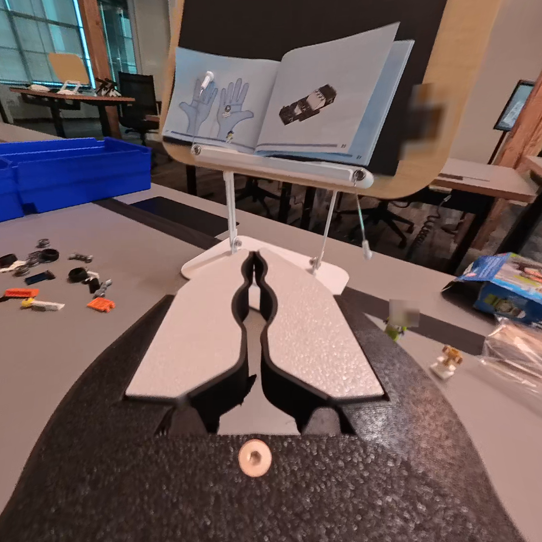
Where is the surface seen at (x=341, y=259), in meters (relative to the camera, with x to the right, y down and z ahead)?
(0.122, -0.020, 0.483)

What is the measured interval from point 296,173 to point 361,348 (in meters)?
0.250

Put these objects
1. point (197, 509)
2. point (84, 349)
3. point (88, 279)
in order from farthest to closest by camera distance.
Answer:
1. point (88, 279)
2. point (84, 349)
3. point (197, 509)

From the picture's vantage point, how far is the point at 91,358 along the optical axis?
256mm

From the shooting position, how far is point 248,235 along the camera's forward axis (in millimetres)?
526

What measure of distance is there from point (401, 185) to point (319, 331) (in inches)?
10.12

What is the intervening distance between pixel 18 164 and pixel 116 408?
2.000 ft

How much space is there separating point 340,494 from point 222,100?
0.369 m

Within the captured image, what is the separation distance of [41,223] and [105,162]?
188mm

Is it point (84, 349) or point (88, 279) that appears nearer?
point (84, 349)

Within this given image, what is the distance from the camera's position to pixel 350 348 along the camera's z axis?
77 millimetres

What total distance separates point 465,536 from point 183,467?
0.149 feet

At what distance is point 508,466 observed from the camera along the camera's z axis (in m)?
0.225

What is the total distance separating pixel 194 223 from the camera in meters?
0.551

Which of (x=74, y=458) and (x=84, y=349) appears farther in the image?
(x=84, y=349)

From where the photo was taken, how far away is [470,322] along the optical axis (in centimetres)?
37.3

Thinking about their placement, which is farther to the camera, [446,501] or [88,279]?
[88,279]

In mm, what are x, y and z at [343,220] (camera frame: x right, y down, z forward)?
(679, -479, 2589)

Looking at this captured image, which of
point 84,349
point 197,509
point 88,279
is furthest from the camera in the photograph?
point 88,279

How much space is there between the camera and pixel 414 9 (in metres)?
0.262

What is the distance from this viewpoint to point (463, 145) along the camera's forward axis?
14.170 ft

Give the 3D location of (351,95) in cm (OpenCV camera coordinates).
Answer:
(6.6, -14.7, 22.7)

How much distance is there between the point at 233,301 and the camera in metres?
0.093
